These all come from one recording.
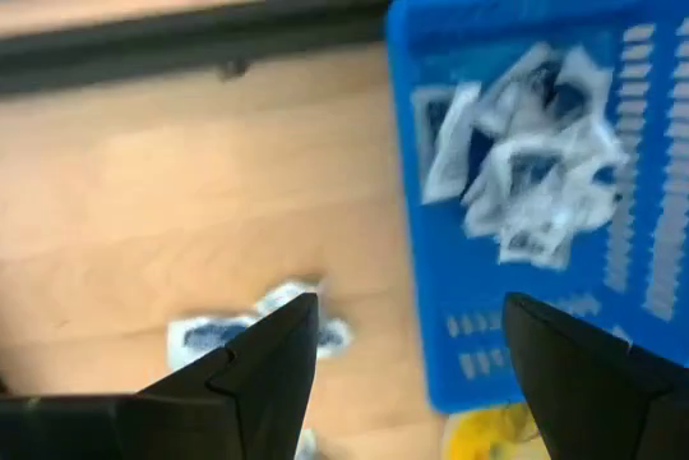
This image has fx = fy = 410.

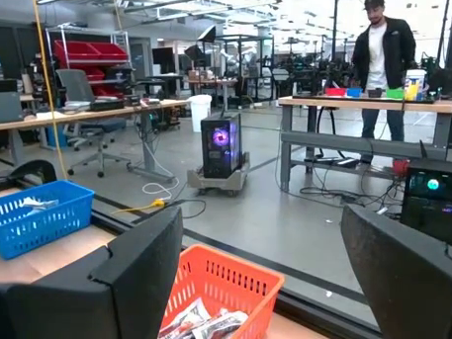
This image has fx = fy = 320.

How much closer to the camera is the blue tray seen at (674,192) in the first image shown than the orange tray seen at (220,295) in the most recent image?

18.3 centimetres.

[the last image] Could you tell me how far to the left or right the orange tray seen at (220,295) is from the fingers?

2.1 centimetres to the left.

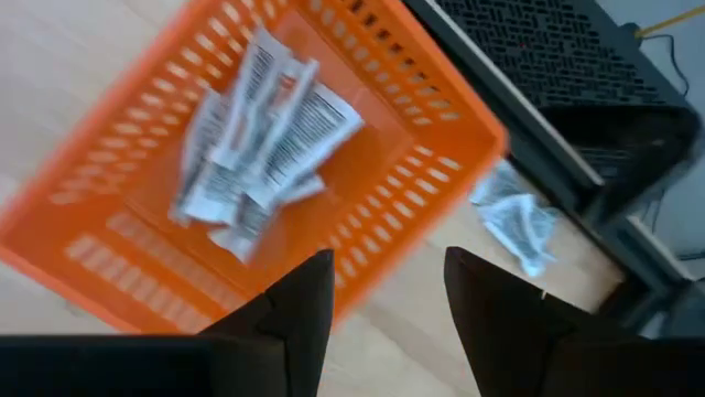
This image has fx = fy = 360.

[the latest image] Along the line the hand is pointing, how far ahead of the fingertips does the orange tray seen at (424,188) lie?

Approximately 4.8 centimetres.

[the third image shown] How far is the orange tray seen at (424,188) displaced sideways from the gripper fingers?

2.0 centimetres to the right.

